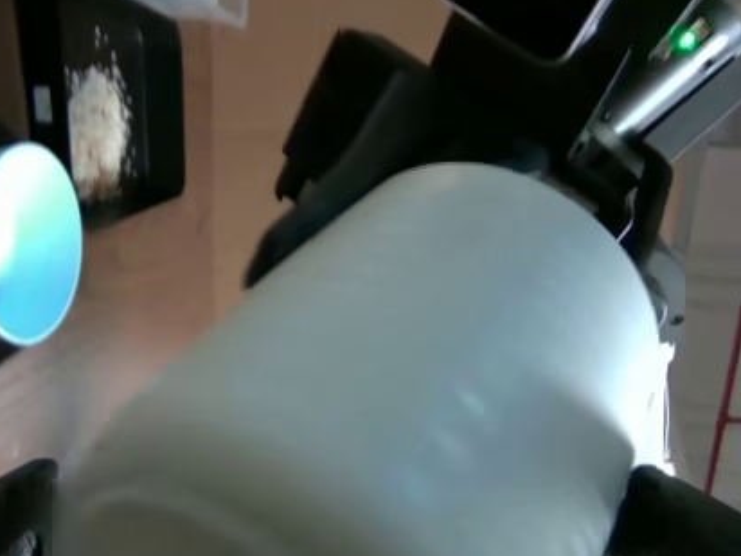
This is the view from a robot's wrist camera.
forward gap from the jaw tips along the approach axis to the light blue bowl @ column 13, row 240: 29.5cm
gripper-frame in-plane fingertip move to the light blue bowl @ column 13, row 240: Left by 22.4cm, down by 7.3cm
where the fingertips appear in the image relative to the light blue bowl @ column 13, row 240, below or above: Below
